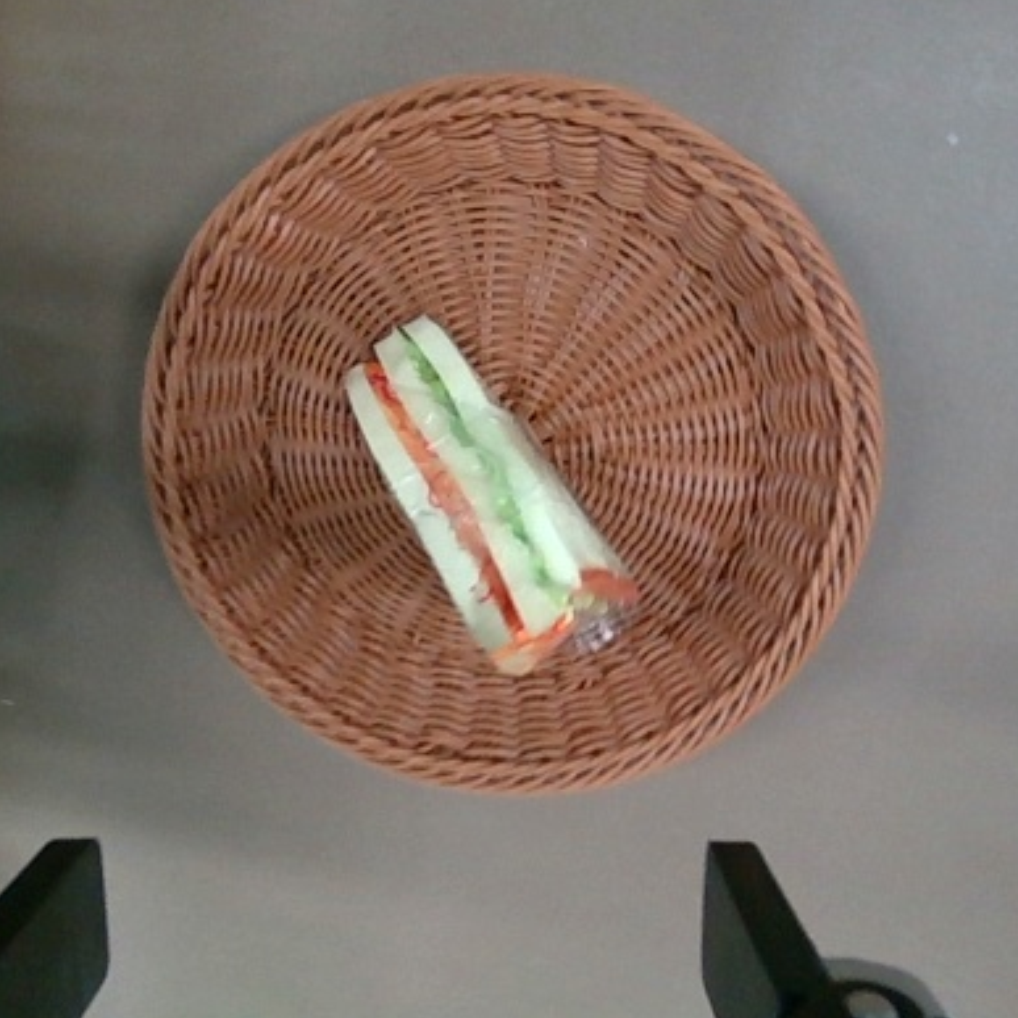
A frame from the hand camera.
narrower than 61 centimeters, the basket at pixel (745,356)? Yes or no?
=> yes
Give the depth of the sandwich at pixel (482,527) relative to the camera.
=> 35.9 centimeters, roughly.
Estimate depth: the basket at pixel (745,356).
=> Its depth is about 42.3 centimeters.
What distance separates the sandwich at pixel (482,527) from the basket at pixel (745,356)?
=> ~14.5 centimeters
